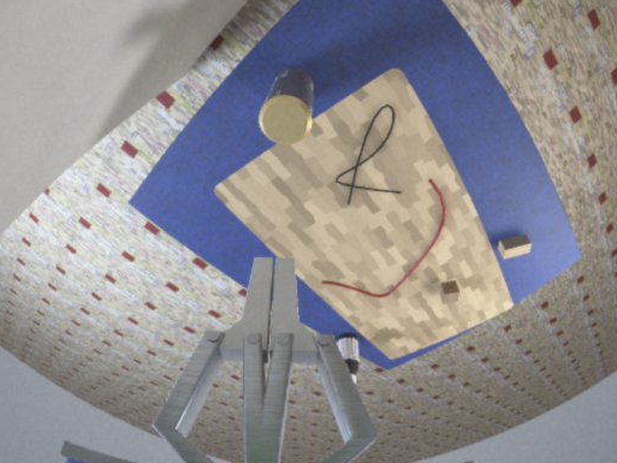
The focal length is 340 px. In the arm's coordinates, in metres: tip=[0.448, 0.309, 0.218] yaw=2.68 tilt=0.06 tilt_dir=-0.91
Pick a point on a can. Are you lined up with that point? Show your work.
Can: pixel (288, 107)
Spot straight below the gripper: (297, 117)
Gap right in the picture ≈ -0.009 m
Gap up in the picture ≈ 0.010 m
Picture right, in the arm's axes = (cos(yaw), sin(yaw)) = (cos(2.68), sin(2.68)) = (-0.895, 0.445)
Picture up, in the arm's axes = (-sin(yaw), cos(yaw)) = (-0.445, -0.895)
Move = gap right × picture right + gap up × picture up = -0.009 × (-0.895, 0.445) + 0.010 × (-0.445, -0.895) = (0.004, -0.013) m
Goal = tip + move = (0.448, 0.309) + (0.004, -0.013) = (0.452, 0.296) m
Length of the move = √(0.004² + (-0.013)²) = 0.014 m
Lined up (within 0.02 m)? 0.014 < 0.02, so yes
